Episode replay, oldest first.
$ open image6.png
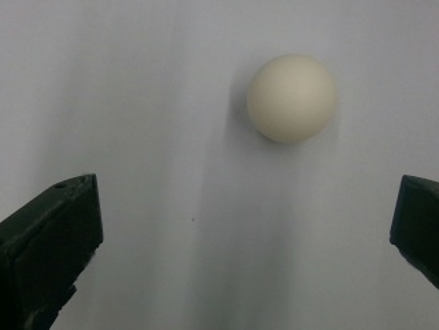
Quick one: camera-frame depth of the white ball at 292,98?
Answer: 4.9 inches.
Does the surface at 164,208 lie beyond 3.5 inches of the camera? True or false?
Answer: True.
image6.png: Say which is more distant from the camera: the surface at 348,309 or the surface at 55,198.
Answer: The surface at 348,309.
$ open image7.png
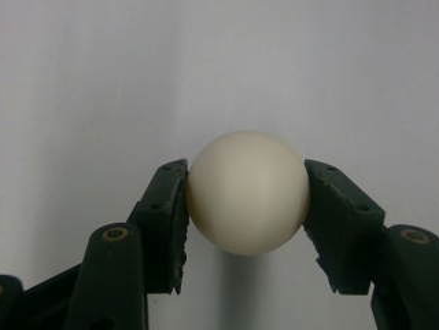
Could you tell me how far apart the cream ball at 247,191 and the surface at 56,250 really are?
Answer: 5.0 inches.
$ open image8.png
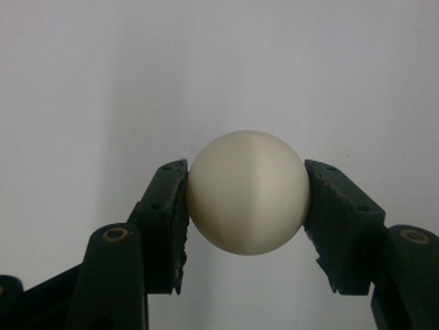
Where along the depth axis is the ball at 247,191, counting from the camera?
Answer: 3.0 inches.
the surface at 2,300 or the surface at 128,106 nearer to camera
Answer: The surface at 2,300.
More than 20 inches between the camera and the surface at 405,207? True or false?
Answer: False.
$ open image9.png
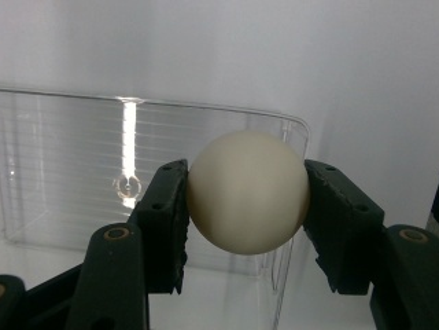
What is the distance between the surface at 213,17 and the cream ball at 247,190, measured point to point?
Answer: 7.4 inches.
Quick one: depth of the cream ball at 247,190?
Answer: 3.1 inches.
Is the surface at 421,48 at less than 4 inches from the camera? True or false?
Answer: False.
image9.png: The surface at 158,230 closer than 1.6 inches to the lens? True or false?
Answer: False.
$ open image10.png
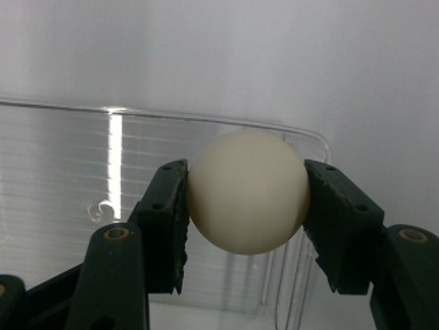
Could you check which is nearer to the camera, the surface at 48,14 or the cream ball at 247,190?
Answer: The cream ball at 247,190.
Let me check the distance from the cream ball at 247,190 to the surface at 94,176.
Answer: 6.7 inches.
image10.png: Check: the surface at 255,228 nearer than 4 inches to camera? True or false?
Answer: True.
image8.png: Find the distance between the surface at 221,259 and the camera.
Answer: 10.0 inches.
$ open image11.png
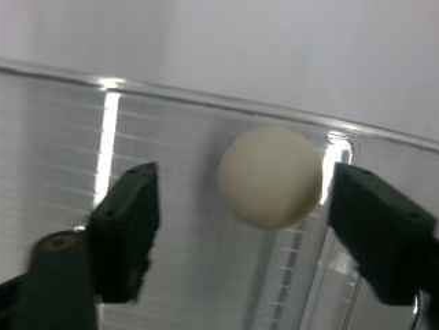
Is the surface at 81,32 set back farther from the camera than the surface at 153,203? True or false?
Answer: True.
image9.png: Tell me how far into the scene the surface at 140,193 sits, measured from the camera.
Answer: 10.6 inches.
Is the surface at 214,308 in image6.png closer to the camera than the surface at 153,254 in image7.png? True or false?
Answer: False.
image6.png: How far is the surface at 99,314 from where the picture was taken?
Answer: 6.5 inches.
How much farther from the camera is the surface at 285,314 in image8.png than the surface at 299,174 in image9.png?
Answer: 6.2 inches.
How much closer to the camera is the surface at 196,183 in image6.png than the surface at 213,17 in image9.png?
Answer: 2.3 inches.
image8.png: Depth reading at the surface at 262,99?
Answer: 9.9 inches.
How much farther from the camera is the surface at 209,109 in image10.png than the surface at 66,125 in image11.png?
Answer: 2.0 inches.
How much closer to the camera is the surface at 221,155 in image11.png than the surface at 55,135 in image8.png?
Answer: 5.6 inches.
